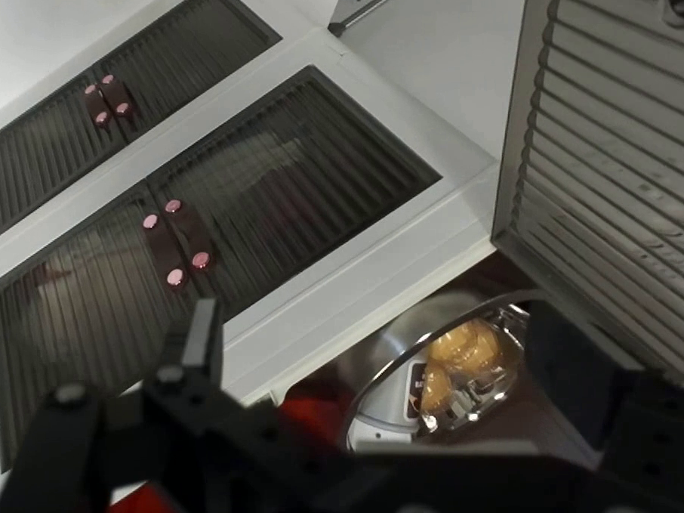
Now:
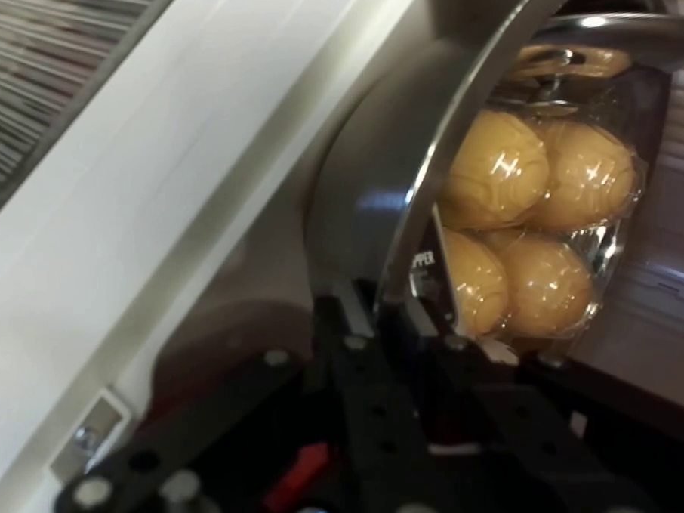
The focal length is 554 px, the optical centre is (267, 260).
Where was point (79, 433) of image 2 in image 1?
[258, 402]
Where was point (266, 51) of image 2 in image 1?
[364, 295]
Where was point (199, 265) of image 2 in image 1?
[313, 363]
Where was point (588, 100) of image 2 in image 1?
[524, 334]
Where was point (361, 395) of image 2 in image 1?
on the gripper
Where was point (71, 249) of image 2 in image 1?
[272, 338]
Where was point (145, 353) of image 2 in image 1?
[285, 385]
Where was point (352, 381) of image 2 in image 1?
on the gripper
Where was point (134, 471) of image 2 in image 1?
on the gripper
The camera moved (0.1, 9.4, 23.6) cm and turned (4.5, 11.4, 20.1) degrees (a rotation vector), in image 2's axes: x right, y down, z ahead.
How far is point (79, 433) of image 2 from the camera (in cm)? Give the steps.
In image 1: (258, 402)
Lens distortion: small
Corrected for the turn = (258, 402) rotated by (-4.5, -11.4, -20.1) degrees = (206, 465)
Disparity in x = 206 - 79 = 127 px
Pixels from centre = 206 - 267 = -61 px
Depth = (focal length * move right - pixels from centre * move ahead) / disparity = (554 * 0.1 - (-61) * 23.6) / 127 = (55.4 - (-1439.6)) / 127 = 1495 / 127 = 11.8 cm
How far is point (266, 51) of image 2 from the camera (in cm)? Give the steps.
In image 1: (364, 295)
Lens distortion: small
Corrected for the turn = (364, 295) rotated by (-4.5, -11.4, -20.1) degrees = (269, 321)
Disparity in y = 321 - 51 = 270 px
Pixels from centre = 321 - 260 = 61 px
Depth = (focal length * move down - pixels from centre * move ahead) / disparity = (554 * 9.4 - 61 * 23.6) / 270 = (5207.6 - 1439.6) / 270 = 3768 / 270 = 14.0 cm
